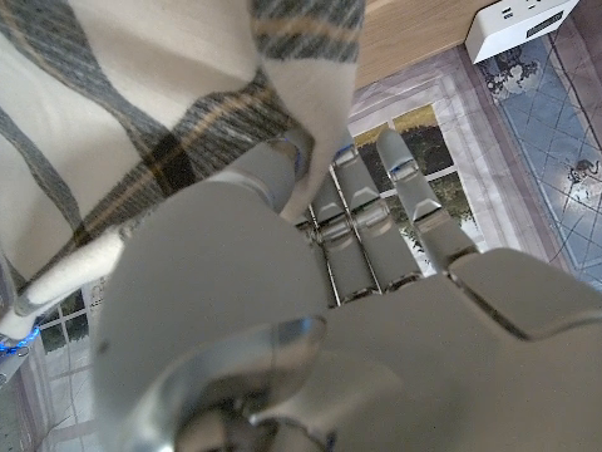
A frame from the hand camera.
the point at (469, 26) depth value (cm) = 45.7
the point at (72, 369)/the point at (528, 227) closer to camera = point at (528, 227)
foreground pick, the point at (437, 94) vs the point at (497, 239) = point at (497, 239)
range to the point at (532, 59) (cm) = 46.2
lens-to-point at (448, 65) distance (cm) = 50.5
